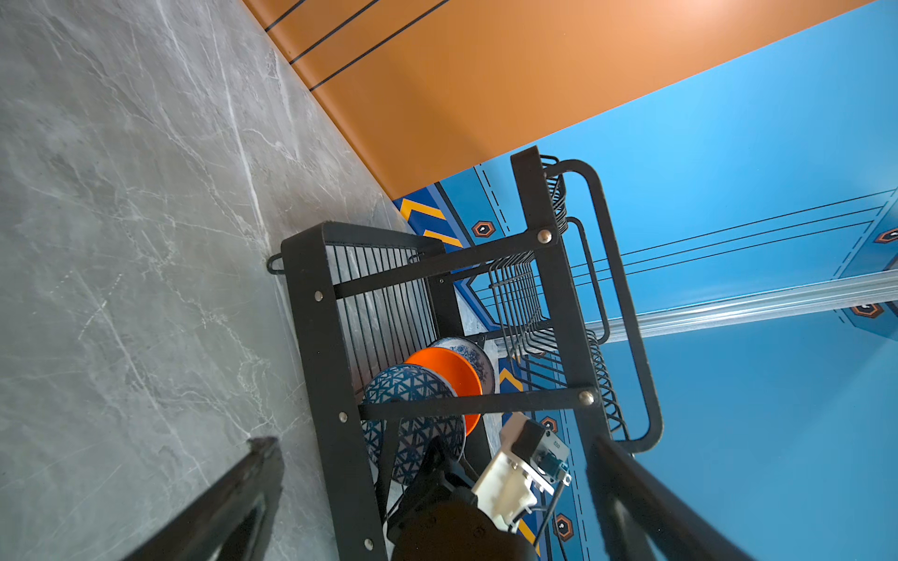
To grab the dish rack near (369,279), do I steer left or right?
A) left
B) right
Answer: A
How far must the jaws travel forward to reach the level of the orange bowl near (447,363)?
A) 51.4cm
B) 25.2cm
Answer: B
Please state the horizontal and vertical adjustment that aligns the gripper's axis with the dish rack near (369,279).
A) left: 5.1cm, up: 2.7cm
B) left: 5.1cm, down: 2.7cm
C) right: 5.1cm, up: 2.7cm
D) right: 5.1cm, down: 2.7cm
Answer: B
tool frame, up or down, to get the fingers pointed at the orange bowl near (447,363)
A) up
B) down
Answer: B
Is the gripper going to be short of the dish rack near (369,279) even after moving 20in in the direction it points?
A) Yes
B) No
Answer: B
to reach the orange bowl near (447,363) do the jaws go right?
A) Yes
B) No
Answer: A
